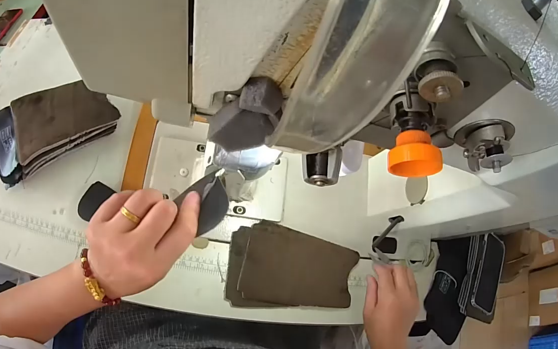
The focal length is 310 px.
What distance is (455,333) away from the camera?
1.579ft

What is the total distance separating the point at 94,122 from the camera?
1.238 ft

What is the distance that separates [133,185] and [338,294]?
35.2cm

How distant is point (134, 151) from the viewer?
431 millimetres

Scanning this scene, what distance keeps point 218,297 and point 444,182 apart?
33.2cm

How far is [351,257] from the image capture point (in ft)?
1.537

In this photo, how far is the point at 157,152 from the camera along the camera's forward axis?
43.9 centimetres

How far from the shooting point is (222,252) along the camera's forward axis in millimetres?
428

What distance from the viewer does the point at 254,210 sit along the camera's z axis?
0.450 meters

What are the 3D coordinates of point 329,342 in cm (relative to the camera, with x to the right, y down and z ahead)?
(19.7, 58.4, 96.2)

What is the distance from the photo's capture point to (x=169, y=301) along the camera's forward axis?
1.241 feet

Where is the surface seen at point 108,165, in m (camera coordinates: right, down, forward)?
(-0.258, -0.014, 0.418)

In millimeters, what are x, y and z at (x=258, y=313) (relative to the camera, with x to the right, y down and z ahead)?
(-24, 197, 405)

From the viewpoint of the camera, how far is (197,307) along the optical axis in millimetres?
387
